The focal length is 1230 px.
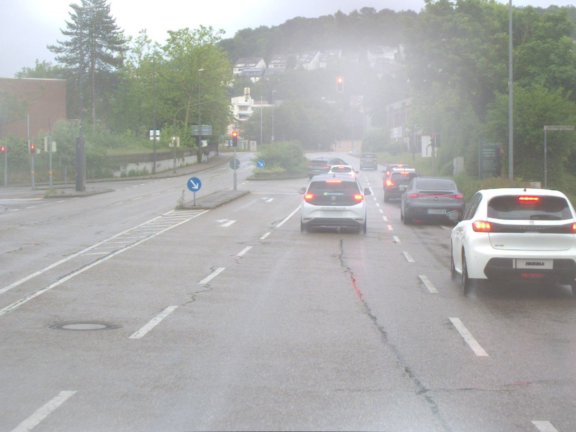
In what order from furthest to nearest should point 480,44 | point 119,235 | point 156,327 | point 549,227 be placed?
1. point 480,44
2. point 119,235
3. point 549,227
4. point 156,327

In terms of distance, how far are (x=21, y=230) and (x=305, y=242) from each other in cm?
734

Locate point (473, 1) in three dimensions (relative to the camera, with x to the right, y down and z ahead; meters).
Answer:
(9.05, -10.41, 60.20)

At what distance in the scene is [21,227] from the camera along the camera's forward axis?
31.4 meters

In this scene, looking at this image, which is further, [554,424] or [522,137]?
[522,137]

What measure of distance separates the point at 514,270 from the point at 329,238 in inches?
505

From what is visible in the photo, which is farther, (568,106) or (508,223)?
(568,106)

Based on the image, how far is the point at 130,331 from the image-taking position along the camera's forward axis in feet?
40.3

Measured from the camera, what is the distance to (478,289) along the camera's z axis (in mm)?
15907

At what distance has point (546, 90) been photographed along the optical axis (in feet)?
166

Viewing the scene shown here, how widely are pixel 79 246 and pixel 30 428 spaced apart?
1722 cm

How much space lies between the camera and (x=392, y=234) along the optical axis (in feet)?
99.4

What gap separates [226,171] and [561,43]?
62.2 feet

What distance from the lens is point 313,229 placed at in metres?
32.0

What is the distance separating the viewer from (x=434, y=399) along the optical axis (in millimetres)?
8727

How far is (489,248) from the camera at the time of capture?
1583 centimetres

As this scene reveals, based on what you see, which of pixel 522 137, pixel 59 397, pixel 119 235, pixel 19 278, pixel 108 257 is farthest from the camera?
pixel 522 137

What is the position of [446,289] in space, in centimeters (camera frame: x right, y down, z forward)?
(219, 101, 1711)

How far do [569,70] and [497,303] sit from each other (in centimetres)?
4285

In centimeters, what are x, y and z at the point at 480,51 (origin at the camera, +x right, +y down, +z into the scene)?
(892, -757, 5729)

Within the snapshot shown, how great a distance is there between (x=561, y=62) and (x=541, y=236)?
4285cm

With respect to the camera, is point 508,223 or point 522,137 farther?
point 522,137

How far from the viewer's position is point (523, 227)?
51.6 ft
